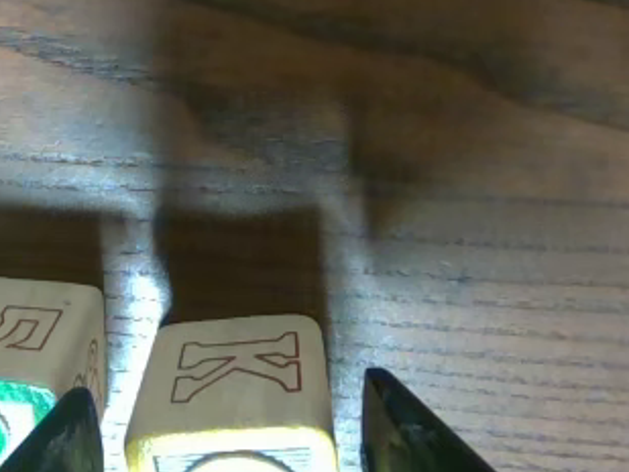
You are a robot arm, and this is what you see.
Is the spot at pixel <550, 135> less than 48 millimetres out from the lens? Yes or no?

no

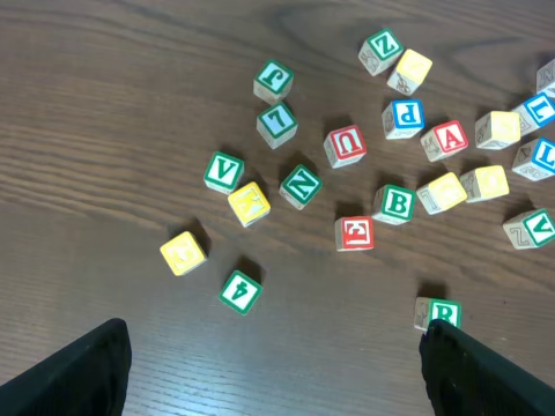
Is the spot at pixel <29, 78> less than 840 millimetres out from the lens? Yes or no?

yes

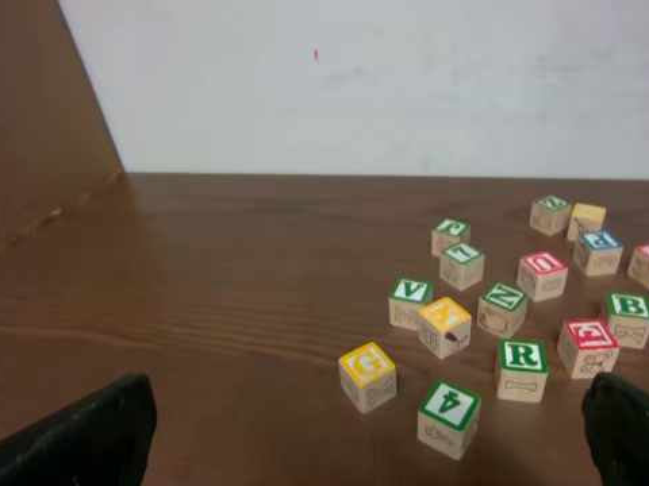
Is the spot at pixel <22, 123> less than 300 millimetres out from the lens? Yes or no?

no

